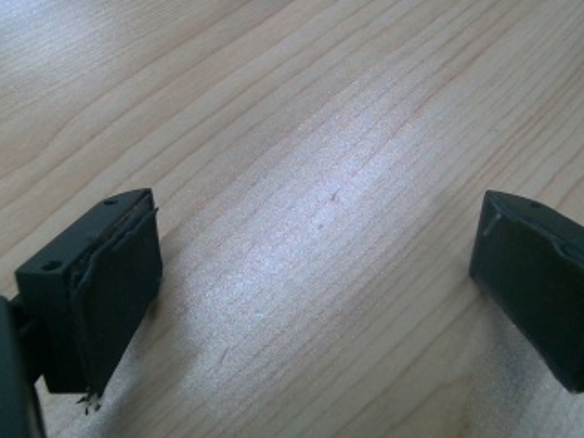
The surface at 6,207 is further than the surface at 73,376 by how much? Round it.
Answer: ~5 centimetres.
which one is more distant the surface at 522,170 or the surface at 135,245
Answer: The surface at 522,170.
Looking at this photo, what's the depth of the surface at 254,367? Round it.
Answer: ~9 centimetres.
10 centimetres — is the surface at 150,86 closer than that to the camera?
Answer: No.
